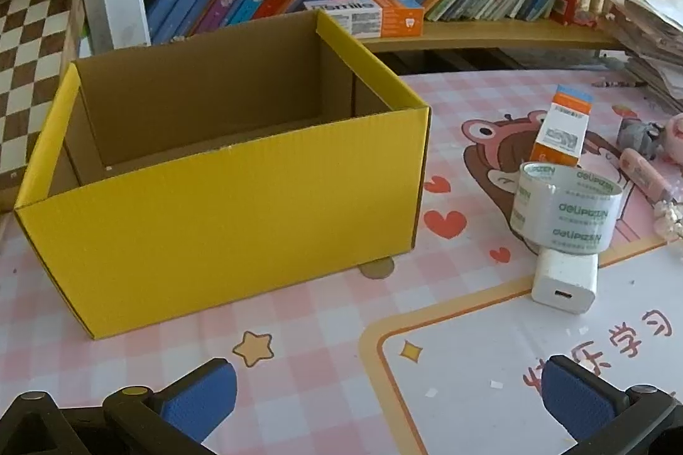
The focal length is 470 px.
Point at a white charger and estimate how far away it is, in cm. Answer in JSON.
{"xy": [567, 281], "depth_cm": 29.9}
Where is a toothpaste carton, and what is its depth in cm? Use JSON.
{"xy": [565, 126], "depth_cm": 39.6}
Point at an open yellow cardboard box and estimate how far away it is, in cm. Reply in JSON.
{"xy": [226, 217], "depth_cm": 24.8}
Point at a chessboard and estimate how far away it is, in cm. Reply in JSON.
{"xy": [16, 91], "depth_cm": 33.3}
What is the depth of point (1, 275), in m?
0.292
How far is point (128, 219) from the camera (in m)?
0.219
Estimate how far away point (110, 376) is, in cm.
25.1
